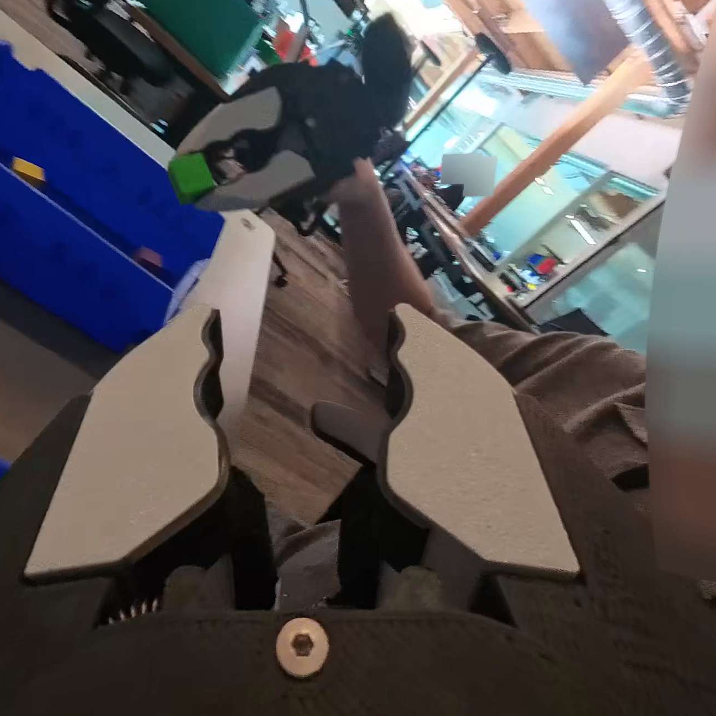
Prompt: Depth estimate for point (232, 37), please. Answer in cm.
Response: 165.6

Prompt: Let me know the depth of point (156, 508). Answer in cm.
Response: 6.6

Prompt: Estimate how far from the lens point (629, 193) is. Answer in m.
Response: 4.834

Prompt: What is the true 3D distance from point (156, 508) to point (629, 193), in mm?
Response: 5756

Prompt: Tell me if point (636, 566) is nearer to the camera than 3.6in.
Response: Yes

